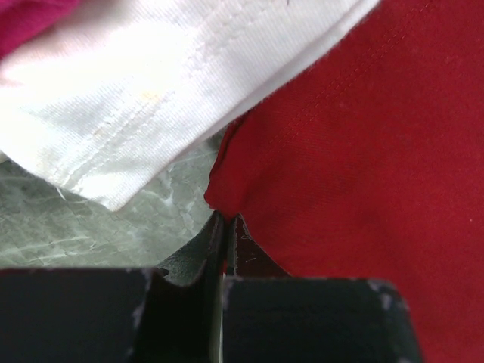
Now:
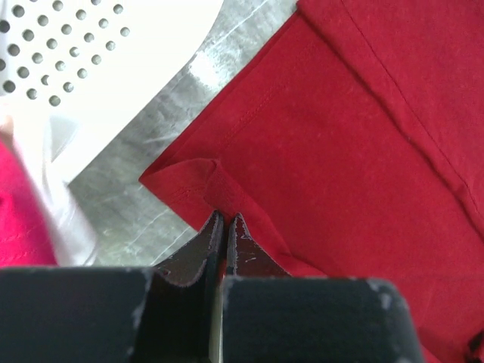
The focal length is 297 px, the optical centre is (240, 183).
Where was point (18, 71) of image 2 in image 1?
out of view
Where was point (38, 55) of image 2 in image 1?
out of view
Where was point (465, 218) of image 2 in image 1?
out of view
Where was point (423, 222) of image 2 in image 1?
out of view
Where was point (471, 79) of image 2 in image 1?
out of view
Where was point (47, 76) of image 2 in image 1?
out of view
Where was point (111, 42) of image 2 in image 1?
out of view
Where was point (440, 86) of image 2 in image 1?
out of view
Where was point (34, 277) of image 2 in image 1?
on the gripper
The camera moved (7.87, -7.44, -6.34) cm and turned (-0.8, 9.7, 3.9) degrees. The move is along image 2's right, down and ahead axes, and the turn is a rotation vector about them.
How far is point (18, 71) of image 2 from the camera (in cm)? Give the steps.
Match in image 1: out of view, so can't triangulate
Estimated depth ≈ 17.1 cm
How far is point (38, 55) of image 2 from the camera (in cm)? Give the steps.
Match in image 1: out of view, so can't triangulate
Estimated depth ≈ 17.1 cm
